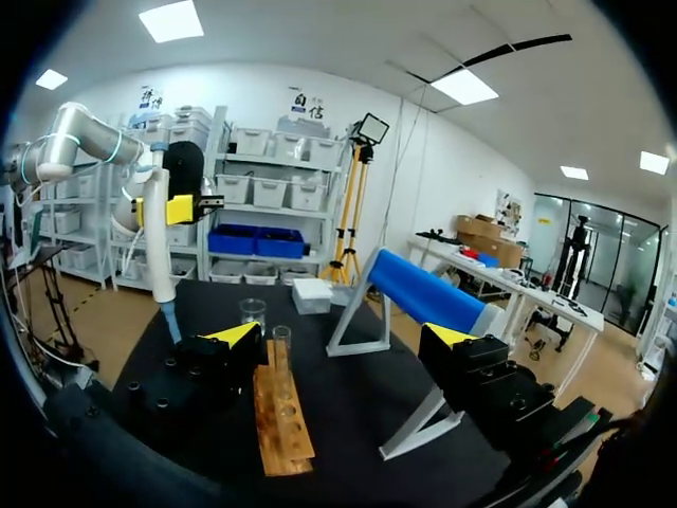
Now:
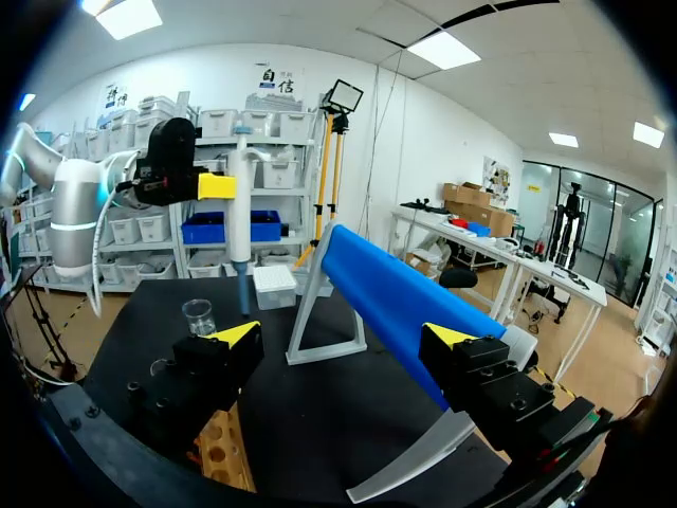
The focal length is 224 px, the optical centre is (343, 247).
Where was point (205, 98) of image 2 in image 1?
[238, 114]
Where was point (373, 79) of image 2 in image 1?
[398, 111]
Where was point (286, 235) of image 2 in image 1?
[307, 254]
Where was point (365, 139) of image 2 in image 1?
[387, 169]
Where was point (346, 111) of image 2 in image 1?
[372, 143]
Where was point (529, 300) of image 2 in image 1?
[532, 329]
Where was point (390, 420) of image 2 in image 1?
[410, 400]
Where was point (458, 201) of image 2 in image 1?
[470, 233]
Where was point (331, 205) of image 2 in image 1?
[351, 230]
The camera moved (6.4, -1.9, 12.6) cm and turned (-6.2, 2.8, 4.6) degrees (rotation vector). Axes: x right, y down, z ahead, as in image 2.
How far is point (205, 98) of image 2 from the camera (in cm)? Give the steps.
Same point in image 1: (238, 114)
Lens distortion: too large to triangulate
Depth ~ 156.0 cm
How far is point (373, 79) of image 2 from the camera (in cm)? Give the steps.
Same point in image 1: (398, 111)
Lens distortion: too large to triangulate
Depth ~ 216.0 cm
